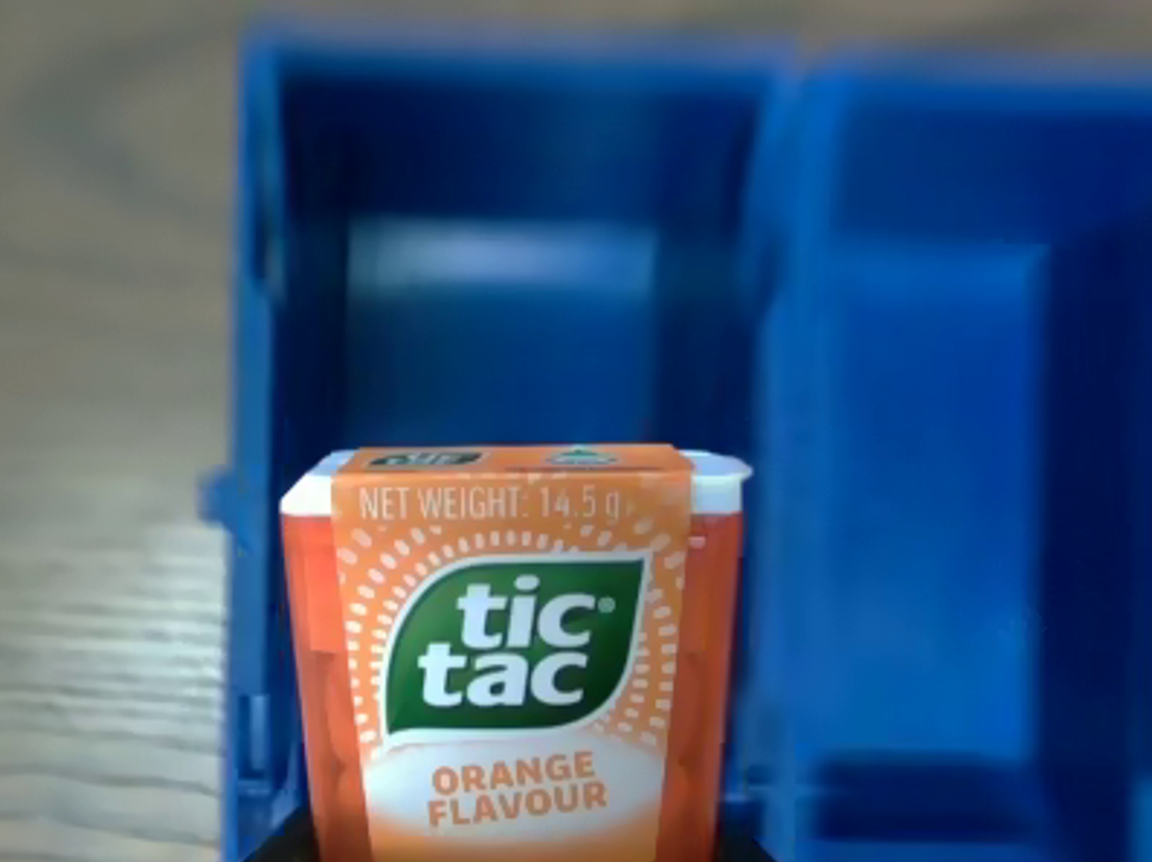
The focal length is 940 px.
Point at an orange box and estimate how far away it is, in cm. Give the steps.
Pixel: (512, 570)
Edge pixels: (306, 744), (721, 744)
Size in the image = 721 - 306 = 415 px
Real size ≈ 3.5 cm
Depth = focal length × real size / size in the image = 940 × 3.5 / 415 = 7.9 cm
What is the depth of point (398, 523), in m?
0.07
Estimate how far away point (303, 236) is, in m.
0.18
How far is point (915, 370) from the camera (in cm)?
24.9
